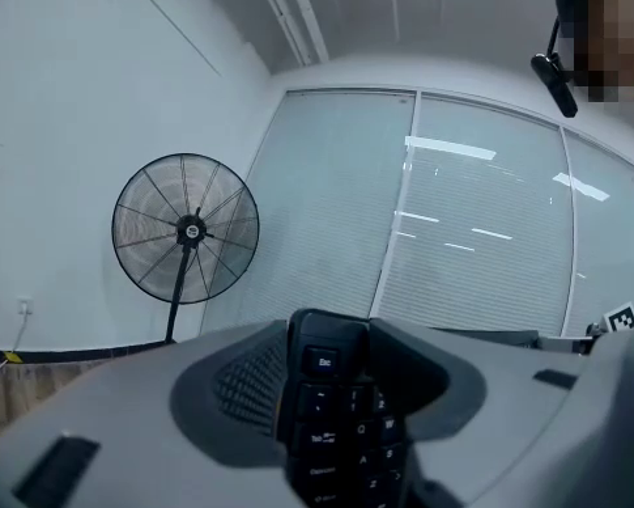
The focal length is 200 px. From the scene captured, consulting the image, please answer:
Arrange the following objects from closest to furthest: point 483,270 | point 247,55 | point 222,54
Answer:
point 483,270 → point 222,54 → point 247,55

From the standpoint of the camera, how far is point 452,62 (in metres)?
0.867

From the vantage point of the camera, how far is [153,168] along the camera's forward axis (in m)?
0.718

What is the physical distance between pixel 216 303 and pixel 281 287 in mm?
529

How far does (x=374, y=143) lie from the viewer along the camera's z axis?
3.434 ft

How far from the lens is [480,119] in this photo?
2.684 ft

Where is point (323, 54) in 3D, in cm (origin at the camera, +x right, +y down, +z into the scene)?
(2.6, -165.9, 115.9)

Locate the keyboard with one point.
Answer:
(339, 423)

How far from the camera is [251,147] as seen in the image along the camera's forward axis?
132.7cm

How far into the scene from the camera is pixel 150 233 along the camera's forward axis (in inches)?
31.42

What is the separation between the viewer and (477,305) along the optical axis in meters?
0.787

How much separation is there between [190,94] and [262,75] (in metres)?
0.783

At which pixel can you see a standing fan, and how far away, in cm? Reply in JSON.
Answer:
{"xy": [183, 232], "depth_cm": 91.4}

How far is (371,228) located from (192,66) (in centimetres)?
152.2

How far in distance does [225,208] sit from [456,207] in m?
1.248

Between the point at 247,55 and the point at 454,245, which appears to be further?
the point at 247,55

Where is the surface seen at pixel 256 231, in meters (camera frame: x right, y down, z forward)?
(-0.340, -0.124, 1.087)

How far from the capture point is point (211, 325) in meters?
1.289

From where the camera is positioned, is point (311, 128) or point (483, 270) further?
point (311, 128)
